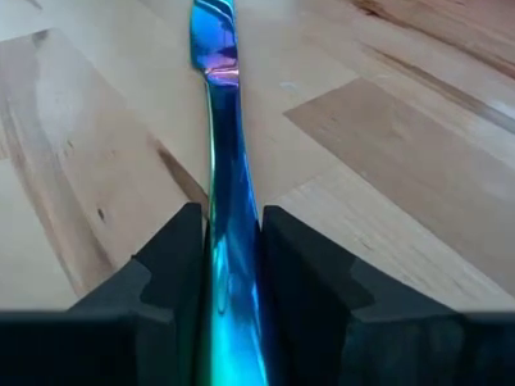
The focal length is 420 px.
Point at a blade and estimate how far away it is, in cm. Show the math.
Position in the image: (213, 28)
Opposite edges: (191, 29), (235, 27)
Span in pixels = sqrt((235 - 191)**2 + (29 - 27)**2) = 44 px
Real span ~ 1.9 cm
Distance from the camera = focal length * real span / span in pixels = 420 * 1.9 / 44 = 18.1 cm
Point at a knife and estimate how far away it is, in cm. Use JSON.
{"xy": [238, 349], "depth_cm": 7.9}
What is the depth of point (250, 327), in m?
0.082
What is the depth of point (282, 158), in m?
0.129
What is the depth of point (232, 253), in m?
0.094
